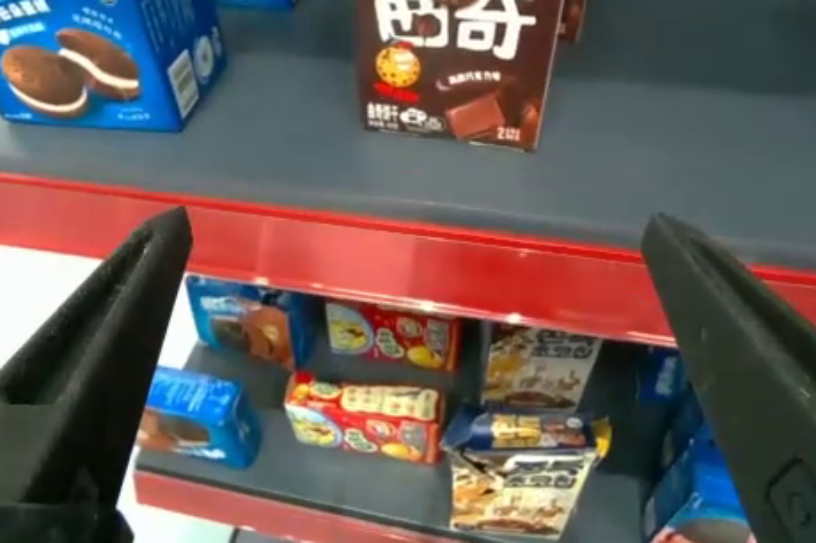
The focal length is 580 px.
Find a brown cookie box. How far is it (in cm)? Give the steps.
Pixel: (460, 0)
Edge pixels: (357, 43), (556, 43)
Size in the image = 556 − 357 = 199 px
Physical size ≈ 8.8 cm
Distance from the camera = focal length × physical size / size in the image = 580 × 8.8 / 199 = 25.6 cm
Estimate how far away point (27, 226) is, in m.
0.302
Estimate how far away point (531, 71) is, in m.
0.256
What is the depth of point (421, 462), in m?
0.554
